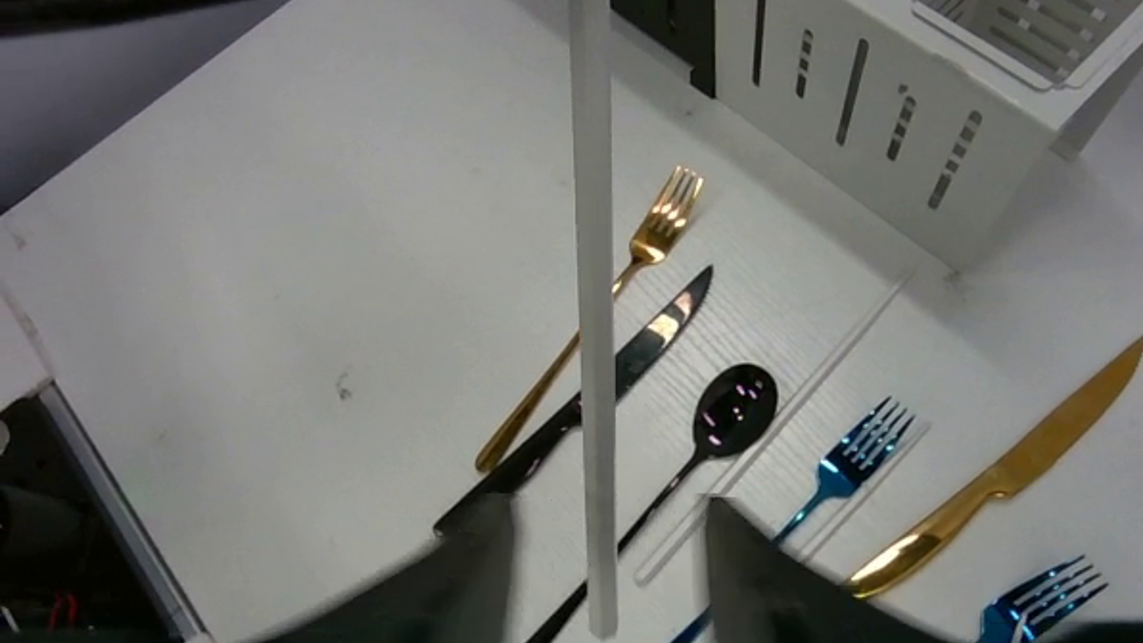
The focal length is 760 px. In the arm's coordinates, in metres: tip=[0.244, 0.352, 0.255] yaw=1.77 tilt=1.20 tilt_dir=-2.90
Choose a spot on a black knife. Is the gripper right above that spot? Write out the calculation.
Black knife: at (662, 323)
Going straight down, the gripper lands at: (608, 513)
Error right in the image ~ 0.003 m
Error up in the image ~ 0.156 m
Image right, in the arm's axes = (cos(yaw), sin(yaw)) = (cos(1.77), sin(1.77)) = (-0.198, 0.980)
Image up, in the arm's axes = (-sin(yaw), cos(yaw)) = (-0.980, -0.198)
Move = error right * image right + error up * image up = 0.003 * (-0.198, 0.980) + 0.156 * (-0.980, -0.198) = (-0.153, -0.028) m
Goal = tip + move = (0.244, 0.352) + (-0.153, -0.028) = (0.091, 0.324) m
Length of the move = sqrt((-0.153)**2 + (-0.028)**2) = 0.156 m
Lined up (within 0.02 m)? 0.156 >= 0.02, so no
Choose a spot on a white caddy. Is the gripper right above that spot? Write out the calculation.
White caddy: at (959, 83)
Going straight down, the gripper lands at: (608, 513)
Error right in the image ~ 0.136 m
Error up in the image ~ 0.205 m
Image right, in the arm's axes = (cos(yaw), sin(yaw)) = (cos(1.77), sin(1.77)) = (-0.198, 0.980)
Image up, in the arm's axes = (-sin(yaw), cos(yaw)) = (-0.980, -0.198)
Move = error right * image right + error up * image up = 0.136 * (-0.198, 0.980) + 0.205 * (-0.980, -0.198) = (-0.228, 0.093) m
Goal = tip + move = (0.244, 0.352) + (-0.228, 0.093) = (0.016, 0.445) m
Length of the move = sqrt((-0.228)**2 + 0.093**2) = 0.246 m
Lined up (within 0.02 m)? 0.246 >= 0.02, so no
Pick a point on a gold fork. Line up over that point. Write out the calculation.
Gold fork: at (653, 227)
Going straight down, the gripper lands at: (608, 513)
Error right in the image ~ -0.002 m
Error up in the image ~ 0.219 m
Image right, in the arm's axes = (cos(yaw), sin(yaw)) = (cos(1.77), sin(1.77)) = (-0.198, 0.980)
Image up, in the arm's axes = (-sin(yaw), cos(yaw)) = (-0.980, -0.198)
Move = error right * image right + error up * image up = -0.002 * (-0.198, 0.980) + 0.219 * (-0.980, -0.198) = (-0.214, -0.045) m
Goal = tip + move = (0.244, 0.352) + (-0.214, -0.045) = (0.030, 0.307) m
Length of the move = sqrt((-0.214)**2 + (-0.045)**2) = 0.219 m
Lined up before moving (within 0.02 m)? 0.219 >= 0.02, so no
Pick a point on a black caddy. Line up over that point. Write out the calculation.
Black caddy: at (662, 4)
Going straight down, the gripper lands at: (608, 513)
Error right in the image ~ 0.010 m
Error up in the image ~ 0.337 m
Image right, in the arm's axes = (cos(yaw), sin(yaw)) = (cos(1.77), sin(1.77)) = (-0.198, 0.980)
Image up, in the arm's axes = (-sin(yaw), cos(yaw)) = (-0.980, -0.198)
Move = error right * image right + error up * image up = 0.010 * (-0.198, 0.980) + 0.337 * (-0.980, -0.198) = (-0.332, -0.057) m
Goal = tip + move = (0.244, 0.352) + (-0.332, -0.057) = (-0.088, 0.295) m
Length of the move = sqrt((-0.332)**2 + (-0.057)**2) = 0.337 m
Lined up before moving (within 0.02 m)? 0.337 >= 0.02, so no
